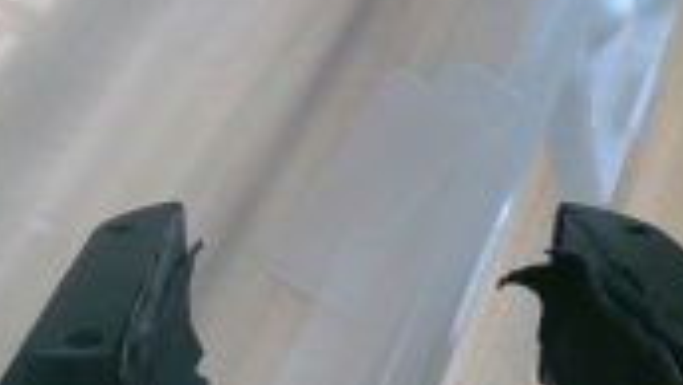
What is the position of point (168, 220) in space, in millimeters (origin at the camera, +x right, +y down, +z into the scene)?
(-21, 3, 103)

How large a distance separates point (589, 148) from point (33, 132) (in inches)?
5.21

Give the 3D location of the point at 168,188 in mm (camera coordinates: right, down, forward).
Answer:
(-44, -1, 220)

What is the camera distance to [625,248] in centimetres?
9.9

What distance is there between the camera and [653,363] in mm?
85

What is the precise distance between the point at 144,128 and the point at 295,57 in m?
0.050

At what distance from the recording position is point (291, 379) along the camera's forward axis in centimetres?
20.9

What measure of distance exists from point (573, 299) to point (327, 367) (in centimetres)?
11.7

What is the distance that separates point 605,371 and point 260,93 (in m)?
0.161

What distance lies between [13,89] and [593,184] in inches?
5.61

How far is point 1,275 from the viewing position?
7.79 inches

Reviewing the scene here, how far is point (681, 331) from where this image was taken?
8.2cm

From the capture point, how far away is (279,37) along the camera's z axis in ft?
0.820

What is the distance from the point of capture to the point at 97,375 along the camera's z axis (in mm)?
76

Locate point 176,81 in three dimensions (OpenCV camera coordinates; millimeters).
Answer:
(-44, -29, 234)

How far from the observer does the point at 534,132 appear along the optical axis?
0.133 m

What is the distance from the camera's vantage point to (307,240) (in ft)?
0.741
